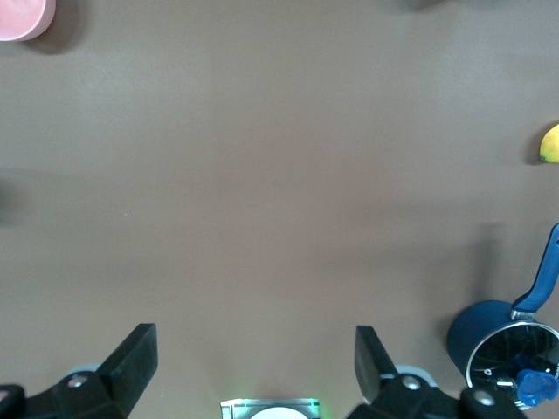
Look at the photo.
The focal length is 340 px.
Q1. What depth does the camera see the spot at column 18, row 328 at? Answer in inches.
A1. 24.6 in

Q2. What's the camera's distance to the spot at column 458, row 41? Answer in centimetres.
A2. 50.8 cm

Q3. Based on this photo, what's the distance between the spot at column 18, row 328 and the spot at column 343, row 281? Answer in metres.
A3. 0.609 m

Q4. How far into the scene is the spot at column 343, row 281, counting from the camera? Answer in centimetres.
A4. 60.4 cm

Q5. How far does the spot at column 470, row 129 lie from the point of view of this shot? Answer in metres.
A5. 0.540 m

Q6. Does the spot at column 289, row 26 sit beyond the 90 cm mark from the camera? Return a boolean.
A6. false

